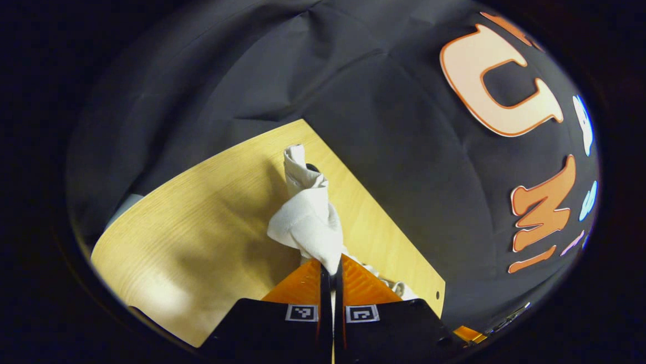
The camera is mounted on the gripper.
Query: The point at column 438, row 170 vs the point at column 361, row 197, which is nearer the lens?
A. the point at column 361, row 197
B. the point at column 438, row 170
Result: B.
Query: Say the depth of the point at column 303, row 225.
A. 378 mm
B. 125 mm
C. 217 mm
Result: B.
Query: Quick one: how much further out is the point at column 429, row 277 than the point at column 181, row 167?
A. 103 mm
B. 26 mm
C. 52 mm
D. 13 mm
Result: A.
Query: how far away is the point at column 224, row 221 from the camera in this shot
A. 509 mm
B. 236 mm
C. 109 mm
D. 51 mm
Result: B.
